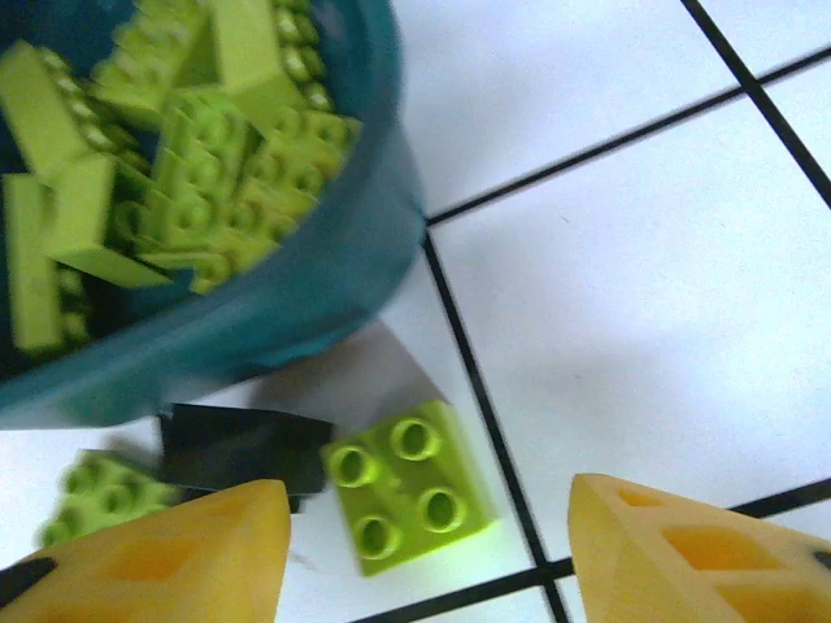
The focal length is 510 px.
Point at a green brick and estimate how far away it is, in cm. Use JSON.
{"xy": [403, 474], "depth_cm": 11.7}
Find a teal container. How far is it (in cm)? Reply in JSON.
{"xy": [177, 347], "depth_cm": 9.4}
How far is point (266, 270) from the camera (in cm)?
8.7
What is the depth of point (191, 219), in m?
0.166
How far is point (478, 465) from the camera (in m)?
0.131
